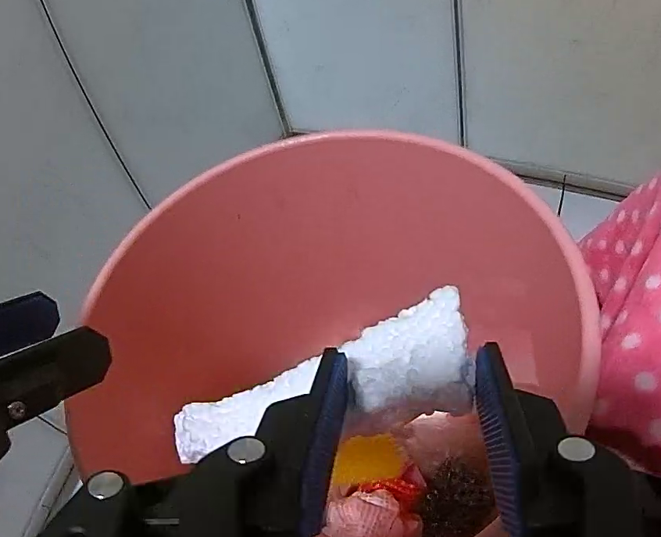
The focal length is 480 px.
Operator: Which is nearer to us in this shot, the spot at pixel (655, 223) or the spot at pixel (647, 398)? Reply in plain English.
Robot: Looks like the spot at pixel (647, 398).
Operator: Say whether the foam slab near (399, 354) sits closer to the lens than the bin near (221, 267) does. (Y/N)
Robot: Y
Operator: What is the depth value of the spot at pixel (110, 136)? Answer in meters. Reply in plain English.
Robot: Its depth is about 0.604 m.
Operator: What's the camera's distance to the spot at pixel (226, 95)? Answer in meters. Reply in plain English.
Robot: I'd say 0.791 m.
Operator: What is the distance between the spot at pixel (441, 240) and the spot at pixel (572, 90), measured point to point? Answer in meters. Reply in plain English.
Robot: roughly 0.526 m
Operator: 0.1 m — is the spot at pixel (256, 250) closer than that to the camera? (Y/N)
Robot: N
